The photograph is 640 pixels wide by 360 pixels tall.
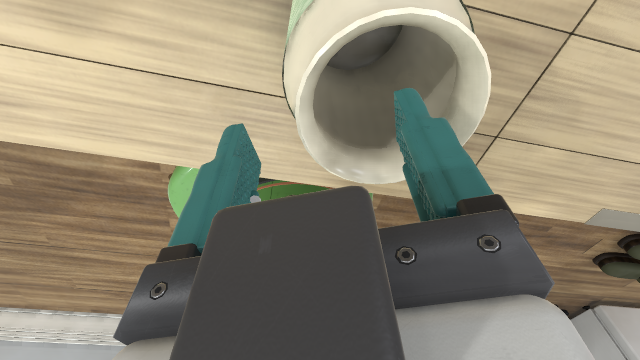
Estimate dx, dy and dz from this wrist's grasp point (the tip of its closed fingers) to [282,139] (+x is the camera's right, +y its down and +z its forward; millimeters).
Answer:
(-49, -26, 231)

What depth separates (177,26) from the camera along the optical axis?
0.295m

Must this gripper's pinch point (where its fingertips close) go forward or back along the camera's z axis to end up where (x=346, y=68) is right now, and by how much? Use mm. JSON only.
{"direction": "forward", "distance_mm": 166}

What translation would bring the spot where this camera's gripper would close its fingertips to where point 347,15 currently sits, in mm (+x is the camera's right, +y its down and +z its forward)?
(12, -53, -13)

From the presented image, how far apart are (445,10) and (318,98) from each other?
0.119 m

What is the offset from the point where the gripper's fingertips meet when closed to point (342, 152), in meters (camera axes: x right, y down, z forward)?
(0.013, 0.009, 0.026)

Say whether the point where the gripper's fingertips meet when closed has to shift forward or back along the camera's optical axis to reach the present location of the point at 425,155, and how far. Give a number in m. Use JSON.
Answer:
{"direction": "back", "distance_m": 0.051}

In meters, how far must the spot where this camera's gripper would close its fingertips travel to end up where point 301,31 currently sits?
0.053

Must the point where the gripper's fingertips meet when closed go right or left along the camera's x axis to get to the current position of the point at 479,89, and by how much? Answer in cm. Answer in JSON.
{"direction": "right", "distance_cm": 7.6}

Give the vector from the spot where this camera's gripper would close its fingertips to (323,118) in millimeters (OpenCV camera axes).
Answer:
(2, -21, 73)

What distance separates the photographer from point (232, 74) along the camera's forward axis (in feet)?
1.078

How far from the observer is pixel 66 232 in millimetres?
1206

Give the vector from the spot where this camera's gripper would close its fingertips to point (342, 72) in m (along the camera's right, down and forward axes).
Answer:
(0.023, -0.087, 0.160)

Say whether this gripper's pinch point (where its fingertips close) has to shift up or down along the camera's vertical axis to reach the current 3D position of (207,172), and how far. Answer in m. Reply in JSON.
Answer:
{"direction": "down", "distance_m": 0.023}

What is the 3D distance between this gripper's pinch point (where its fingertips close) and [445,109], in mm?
78

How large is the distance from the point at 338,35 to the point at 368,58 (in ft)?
0.684

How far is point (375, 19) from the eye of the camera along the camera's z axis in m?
0.121

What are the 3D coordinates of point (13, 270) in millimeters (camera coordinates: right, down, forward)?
(-1396, 412, 1374)

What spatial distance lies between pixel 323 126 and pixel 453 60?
95 millimetres

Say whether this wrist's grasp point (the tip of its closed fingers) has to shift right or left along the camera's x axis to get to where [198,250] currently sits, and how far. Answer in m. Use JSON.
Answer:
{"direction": "left", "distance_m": 0.040}
